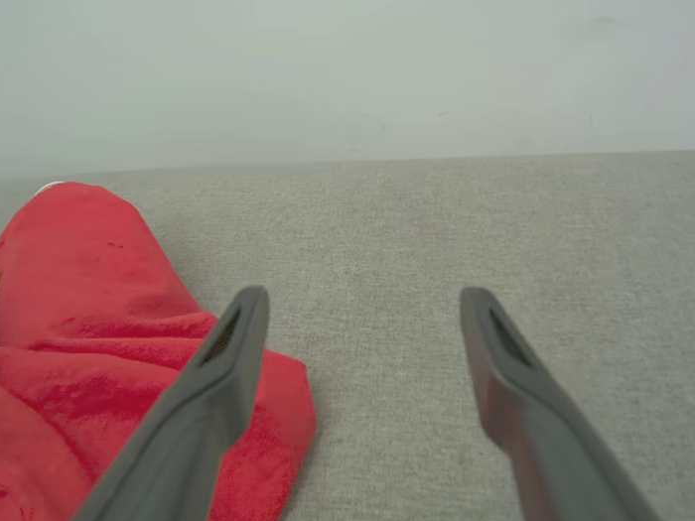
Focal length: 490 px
Query: Tell me the distance from the camera to pixel [21, 432]. Reply in plain English.
Result: The scene depth at pixel [21, 432] is 6.3 inches.
Query: I want the one farther from the camera, the garment at pixel [65, 358] or pixel [530, 457]. Reply in plain English.
Result: For the garment at pixel [65, 358] versus pixel [530, 457], the deeper object is the garment at pixel [65, 358].
Query: Tell me the distance from the camera to pixel [654, 196]. Reply in plain English.
Result: The distance from the camera to pixel [654, 196] is 12.9 inches.
Query: From the camera, how far is pixel [625, 33]? Reply in plain English.
Result: The distance between the lens and pixel [625, 33] is 18.8 inches.
Query: Tell me the distance from the viewpoint to pixel [446, 135]. Reply in plain English.
Result: Pixel [446, 135] is at a depth of 22.4 inches.
